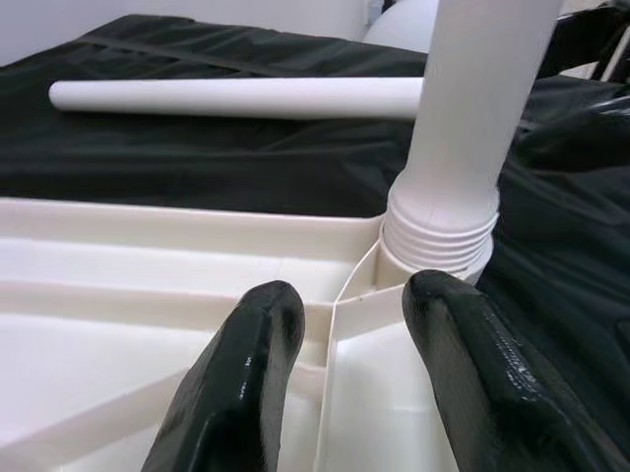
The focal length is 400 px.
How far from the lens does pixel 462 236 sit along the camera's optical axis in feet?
0.507

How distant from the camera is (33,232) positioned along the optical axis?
0.709 ft

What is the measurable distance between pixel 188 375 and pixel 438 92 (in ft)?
0.380

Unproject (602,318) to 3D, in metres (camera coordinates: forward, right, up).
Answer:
(0.179, 0.130, -0.036)

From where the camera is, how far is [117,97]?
286 millimetres

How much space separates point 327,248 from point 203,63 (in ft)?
0.895

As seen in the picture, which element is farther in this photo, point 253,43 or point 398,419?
point 253,43

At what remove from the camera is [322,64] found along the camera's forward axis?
0.371 metres

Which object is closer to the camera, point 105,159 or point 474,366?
point 474,366

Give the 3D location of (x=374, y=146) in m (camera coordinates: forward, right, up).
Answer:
(0.265, 0.038, 0.062)

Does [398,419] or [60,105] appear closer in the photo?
[398,419]

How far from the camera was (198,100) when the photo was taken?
278mm

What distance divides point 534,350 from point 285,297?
0.051 m

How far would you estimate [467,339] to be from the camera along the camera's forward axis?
0.068 metres

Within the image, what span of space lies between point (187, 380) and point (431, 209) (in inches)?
4.53

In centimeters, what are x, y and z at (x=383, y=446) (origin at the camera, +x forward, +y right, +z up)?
(13.3, 2.2, -7.0)

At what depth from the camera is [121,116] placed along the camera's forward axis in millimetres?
299

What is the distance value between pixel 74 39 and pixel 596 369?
0.543 m

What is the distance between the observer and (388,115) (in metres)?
0.270

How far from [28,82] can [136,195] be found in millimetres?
231

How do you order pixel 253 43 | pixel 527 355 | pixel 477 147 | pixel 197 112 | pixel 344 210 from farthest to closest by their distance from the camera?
pixel 253 43, pixel 197 112, pixel 344 210, pixel 477 147, pixel 527 355

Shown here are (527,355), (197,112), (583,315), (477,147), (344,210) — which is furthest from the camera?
(197,112)

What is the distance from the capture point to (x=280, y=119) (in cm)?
28.8
